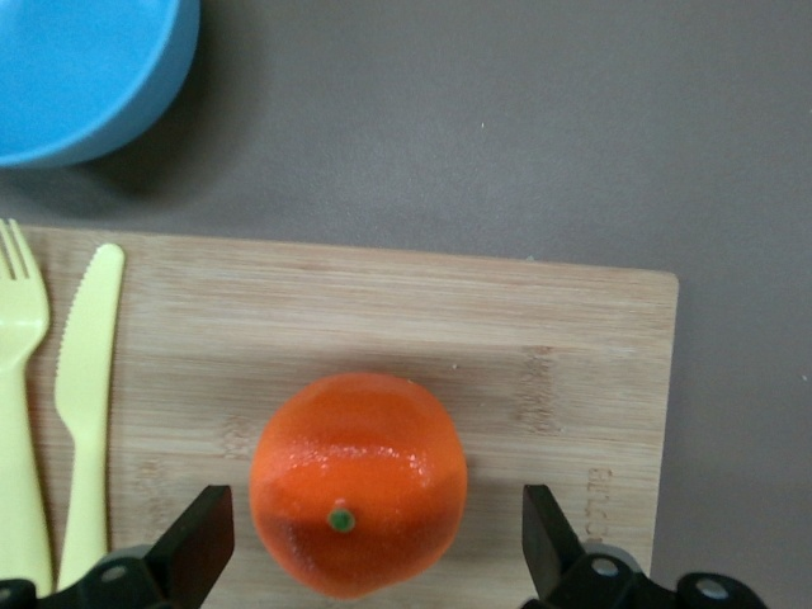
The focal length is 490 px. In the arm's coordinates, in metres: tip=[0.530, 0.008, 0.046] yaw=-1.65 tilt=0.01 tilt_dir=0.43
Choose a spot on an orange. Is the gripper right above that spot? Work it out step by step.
Orange: pixel (358, 495)
Going straight down, the gripper lands at: (379, 495)
Offset right in the picture ≈ -0.005 m
Offset up in the picture ≈ 0.009 m
Picture right, in the arm's axes = (cos(yaw), sin(yaw)) = (cos(-1.65), sin(-1.65)) = (-0.079, -0.997)
Picture up, in the arm's axes = (-sin(yaw), cos(yaw)) = (0.997, -0.079)
Move = offset right × picture right + offset up × picture up = -0.005 × (-0.079, -0.997) + 0.009 × (0.997, -0.079) = (0.009, 0.004) m
New position = tip + move = (0.530, 0.008) + (0.009, 0.004) = (0.539, 0.012) m
Distance to move = √(0.009² + 0.004²) = 0.010 m
Lined up (within 0.02 m)? 0.010 < 0.02, so yes
